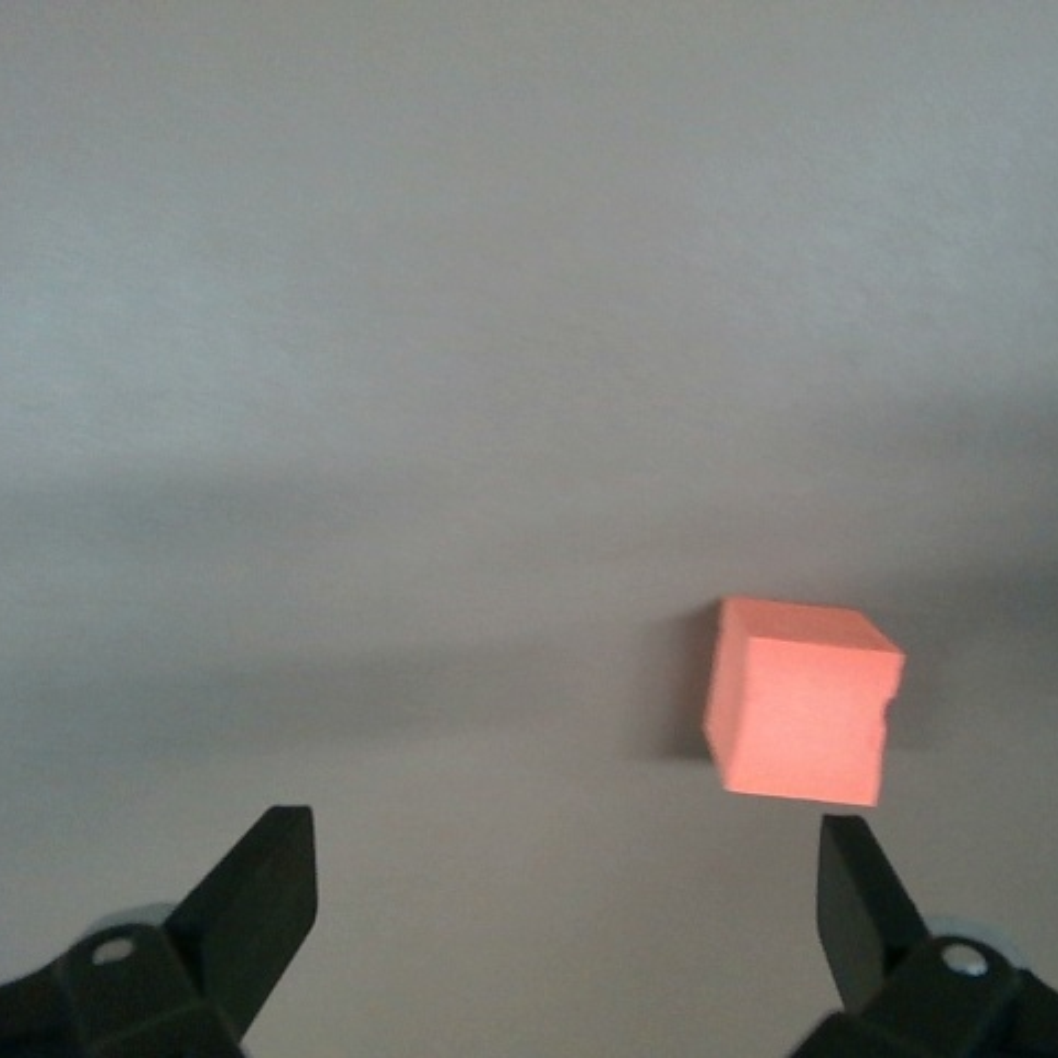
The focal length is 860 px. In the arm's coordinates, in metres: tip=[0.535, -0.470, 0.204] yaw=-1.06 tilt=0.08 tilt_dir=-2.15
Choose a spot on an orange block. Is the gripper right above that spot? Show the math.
Orange block: pixel (803, 688)
Going straight down, the gripper lands at: (581, 608)
Error right in the picture ≈ 0.082 m
Error up in the picture ≈ -0.019 m
Picture right, in the arm's axes = (cos(yaw), sin(yaw)) = (cos(-1.06), sin(-1.06)) = (0.489, -0.872)
Picture up, in the arm's axes = (-sin(yaw), cos(yaw)) = (0.872, 0.489)
Move = error right × picture right + error up × picture up = 0.082 × (0.489, -0.872) + (-0.019) × (0.872, 0.489) = (0.024, -0.081) m
Goal = tip + move = (0.535, -0.470) + (0.024, -0.081) = (0.559, -0.551) m
Length of the move = √(0.024² + (-0.081)²) = 0.084 m
Lined up (within 0.02 m)? 0.084 ≥ 0.02, so no
